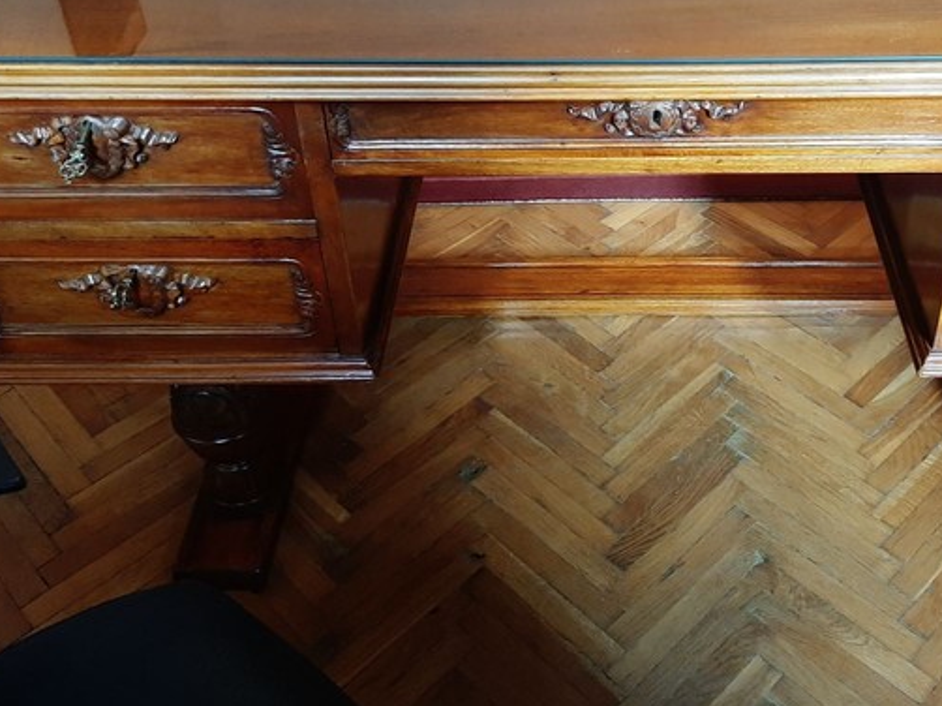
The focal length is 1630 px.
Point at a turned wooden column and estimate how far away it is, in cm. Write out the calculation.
Location: (239, 474)
Edge pixels: (224, 586), (250, 385)
Span in the image = √((250 - 224)² + (586 - 385)²) = 203 px
Physical span ≈ 26.2 cm
Depth = focal length · physical span / span in the image = 1630 · 26.2 / 203 = 210.4 cm
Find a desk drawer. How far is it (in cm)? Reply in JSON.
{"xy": [655, 136], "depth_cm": 167.6}
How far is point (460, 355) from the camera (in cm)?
244.8
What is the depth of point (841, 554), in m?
2.15
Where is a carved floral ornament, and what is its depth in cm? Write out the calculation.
Location: (655, 117)
Edge pixels: (567, 113), (742, 111)
Span in the image = √((742 - 567)² + (113 - 111)²) = 175 px
Physical span ≈ 17.8 cm
Depth = focal length · physical span / span in the image = 1630 · 17.8 / 175 = 165.8 cm
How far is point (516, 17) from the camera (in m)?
1.65
